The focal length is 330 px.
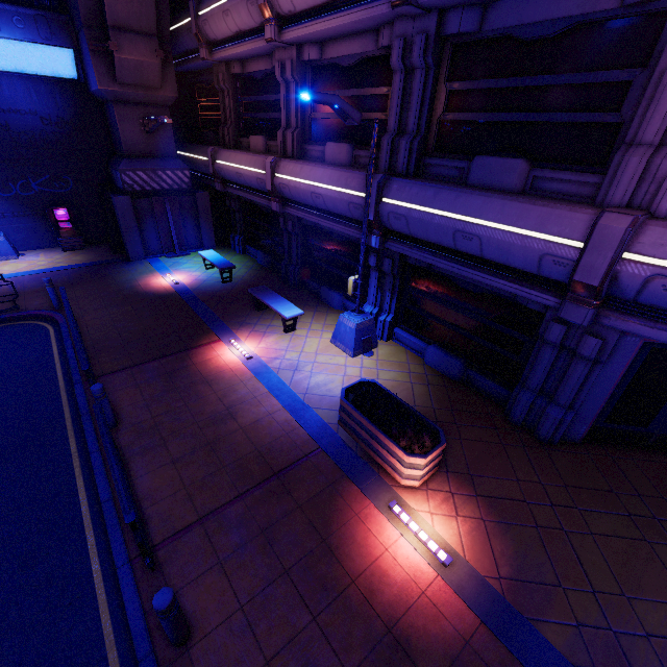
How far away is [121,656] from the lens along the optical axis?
4.14 metres

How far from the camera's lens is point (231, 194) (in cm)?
1584

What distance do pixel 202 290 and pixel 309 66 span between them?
8.27 metres

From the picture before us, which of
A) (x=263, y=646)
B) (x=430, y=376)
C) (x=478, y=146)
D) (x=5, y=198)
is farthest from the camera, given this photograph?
(x=5, y=198)

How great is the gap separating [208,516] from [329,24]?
1094cm

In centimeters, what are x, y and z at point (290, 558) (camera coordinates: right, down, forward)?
(-65, 338, 502)

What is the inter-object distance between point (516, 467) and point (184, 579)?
20.0ft

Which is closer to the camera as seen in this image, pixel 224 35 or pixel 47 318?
pixel 47 318

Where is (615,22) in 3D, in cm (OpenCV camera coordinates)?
(429, -473, 507)

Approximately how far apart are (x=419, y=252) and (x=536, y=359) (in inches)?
136

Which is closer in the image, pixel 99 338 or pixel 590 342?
pixel 590 342

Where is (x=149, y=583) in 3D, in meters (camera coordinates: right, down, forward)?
(-2.57, 3.48, 4.65)

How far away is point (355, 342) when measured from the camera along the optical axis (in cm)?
948

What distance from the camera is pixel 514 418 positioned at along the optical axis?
300 inches

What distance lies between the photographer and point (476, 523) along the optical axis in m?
5.62

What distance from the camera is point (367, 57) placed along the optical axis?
28.0 ft

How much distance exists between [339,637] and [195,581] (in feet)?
6.91

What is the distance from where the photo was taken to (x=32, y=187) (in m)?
15.0

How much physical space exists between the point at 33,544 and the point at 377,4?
11674 millimetres

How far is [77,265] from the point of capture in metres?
14.5

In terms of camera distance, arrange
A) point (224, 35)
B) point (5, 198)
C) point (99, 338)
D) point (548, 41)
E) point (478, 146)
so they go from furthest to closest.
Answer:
point (5, 198)
point (224, 35)
point (99, 338)
point (478, 146)
point (548, 41)

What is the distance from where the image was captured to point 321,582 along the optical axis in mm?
4773

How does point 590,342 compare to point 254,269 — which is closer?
point 590,342
